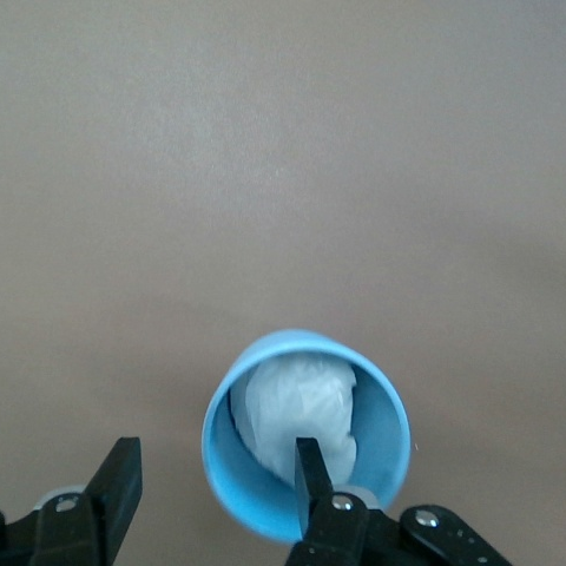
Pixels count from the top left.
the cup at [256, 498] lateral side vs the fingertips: Right
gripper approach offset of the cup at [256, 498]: 0.014m
